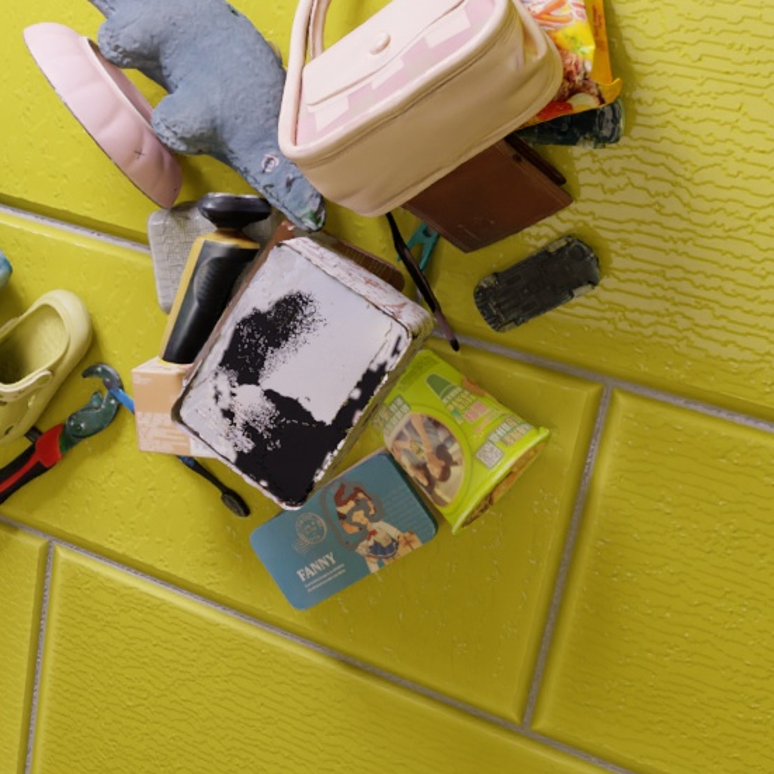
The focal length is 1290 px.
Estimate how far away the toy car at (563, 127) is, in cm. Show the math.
Edge pixels: (518, 138), (622, 107)
Physical size across the view: about 8.2 cm
Apparent size = sqrt((622 - 518)^2 + (138 - 107)^2) = 109 px
Distance from the camera = focal length * physical size / apparent size = 1290 * 8.2 / 109 = 97.0 cm
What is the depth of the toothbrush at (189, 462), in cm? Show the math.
Edge pixels: (94, 366), (249, 514)
Physical size across the view: about 20.2 cm
Apparent size = sqrt((249 - 94)^2 + (514 - 366)^2) = 214 px
Distance from the camera = focal length * physical size / apparent size = 1290 * 20.2 / 214 = 121.8 cm
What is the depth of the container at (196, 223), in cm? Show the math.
Edge pixels: (156, 295), (272, 210)
Physical size across the view: about 12.4 cm
Apparent size = sqrt((272 - 156)^2 + (295 - 210)^2) = 144 px
Distance from the camera = focal length * physical size / apparent size = 1290 * 12.4 / 144 = 111.1 cm
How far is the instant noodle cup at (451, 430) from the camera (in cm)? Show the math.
Edge pixels: (386, 398), (512, 485)
Physical size across the view: about 12.4 cm
Apparent size = sqrt((512 - 386)^2 + (485 - 398)^2) = 153 px
Distance from the camera = focal length * physical size / apparent size = 1290 * 12.4 / 153 = 104.5 cm
